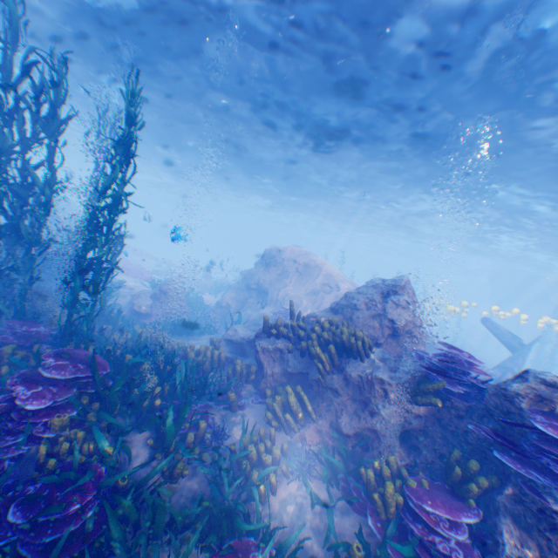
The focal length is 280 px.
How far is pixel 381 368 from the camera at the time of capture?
576 centimetres

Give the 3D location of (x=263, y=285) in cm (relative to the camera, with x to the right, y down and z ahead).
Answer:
(-95, 41, 1734)

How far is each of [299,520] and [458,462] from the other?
8.85 ft

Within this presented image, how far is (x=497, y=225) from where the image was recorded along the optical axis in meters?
24.7

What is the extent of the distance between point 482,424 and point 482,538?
5.24ft

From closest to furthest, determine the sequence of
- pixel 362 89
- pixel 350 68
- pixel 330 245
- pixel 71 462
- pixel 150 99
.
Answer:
pixel 71 462
pixel 350 68
pixel 362 89
pixel 150 99
pixel 330 245

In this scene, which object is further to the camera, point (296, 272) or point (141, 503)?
point (296, 272)

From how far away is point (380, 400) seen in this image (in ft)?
17.8

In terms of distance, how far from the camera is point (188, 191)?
4878 cm

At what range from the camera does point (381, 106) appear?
1333cm

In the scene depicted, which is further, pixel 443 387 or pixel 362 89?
pixel 362 89

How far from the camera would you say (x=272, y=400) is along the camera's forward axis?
629 cm

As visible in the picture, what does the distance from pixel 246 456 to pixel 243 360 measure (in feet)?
9.60

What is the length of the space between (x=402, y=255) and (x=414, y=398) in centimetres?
5532

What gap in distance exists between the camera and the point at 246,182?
3309 cm

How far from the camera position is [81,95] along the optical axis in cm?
2128

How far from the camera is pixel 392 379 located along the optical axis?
5.38 meters

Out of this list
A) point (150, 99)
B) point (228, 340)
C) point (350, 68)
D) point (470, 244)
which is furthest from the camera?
point (470, 244)

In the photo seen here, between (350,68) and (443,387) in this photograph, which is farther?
(350,68)

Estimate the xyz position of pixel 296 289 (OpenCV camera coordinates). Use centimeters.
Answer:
(104, 63, 1622)

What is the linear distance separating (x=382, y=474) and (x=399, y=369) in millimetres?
1854

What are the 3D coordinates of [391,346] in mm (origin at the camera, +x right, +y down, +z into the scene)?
(3139, 1879, 7758)

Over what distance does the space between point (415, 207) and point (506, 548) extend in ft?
85.7
